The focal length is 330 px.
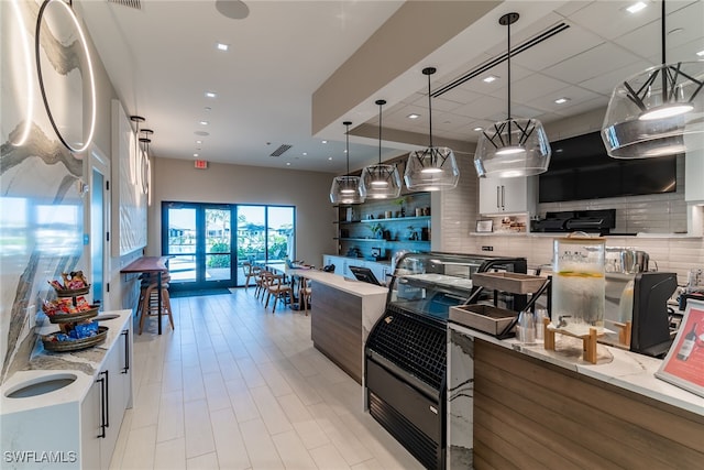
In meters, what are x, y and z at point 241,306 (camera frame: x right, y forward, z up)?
(-2.31, 6.92, -1.50)

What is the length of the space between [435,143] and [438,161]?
281 centimetres

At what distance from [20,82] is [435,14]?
2.58 metres

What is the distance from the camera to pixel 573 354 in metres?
1.47

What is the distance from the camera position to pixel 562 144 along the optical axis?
15.7 ft

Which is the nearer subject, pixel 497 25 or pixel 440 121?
pixel 497 25

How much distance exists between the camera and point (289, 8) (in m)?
2.71

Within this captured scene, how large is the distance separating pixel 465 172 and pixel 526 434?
16.7 ft

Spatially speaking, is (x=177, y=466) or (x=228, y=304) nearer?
(x=177, y=466)

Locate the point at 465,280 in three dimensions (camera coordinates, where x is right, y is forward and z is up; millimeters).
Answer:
(884, 2568, -350)

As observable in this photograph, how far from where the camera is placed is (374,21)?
9.49 feet

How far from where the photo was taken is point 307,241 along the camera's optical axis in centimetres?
1002

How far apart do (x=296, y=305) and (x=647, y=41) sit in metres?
6.26

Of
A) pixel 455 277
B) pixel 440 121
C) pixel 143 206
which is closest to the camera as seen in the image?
pixel 455 277

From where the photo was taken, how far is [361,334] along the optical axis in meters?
3.28

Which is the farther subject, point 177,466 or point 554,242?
point 177,466

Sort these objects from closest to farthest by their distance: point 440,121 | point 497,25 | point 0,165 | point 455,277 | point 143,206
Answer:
point 0,165, point 497,25, point 455,277, point 440,121, point 143,206

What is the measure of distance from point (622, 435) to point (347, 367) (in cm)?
263

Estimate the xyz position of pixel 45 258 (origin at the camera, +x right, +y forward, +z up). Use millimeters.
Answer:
(-1929, 2084, -145)

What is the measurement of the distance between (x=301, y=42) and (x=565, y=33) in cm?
231

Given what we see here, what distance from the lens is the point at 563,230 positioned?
4.59 m

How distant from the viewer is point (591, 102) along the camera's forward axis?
4.21 metres

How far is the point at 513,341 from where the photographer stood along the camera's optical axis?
1658 millimetres
